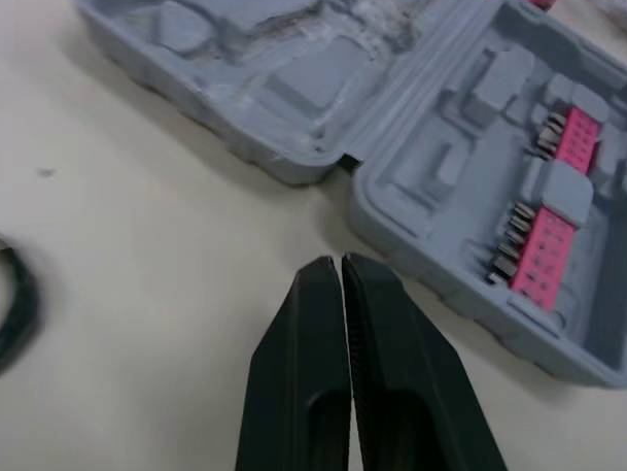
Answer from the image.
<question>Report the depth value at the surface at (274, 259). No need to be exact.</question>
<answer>15 cm</answer>
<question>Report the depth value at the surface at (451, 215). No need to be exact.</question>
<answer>17 cm</answer>
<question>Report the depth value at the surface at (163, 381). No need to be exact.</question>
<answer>12 cm</answer>
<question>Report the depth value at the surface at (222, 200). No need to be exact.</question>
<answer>15 cm</answer>
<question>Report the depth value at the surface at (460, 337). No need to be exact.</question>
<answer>15 cm</answer>
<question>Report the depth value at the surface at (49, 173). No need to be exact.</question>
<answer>14 cm</answer>
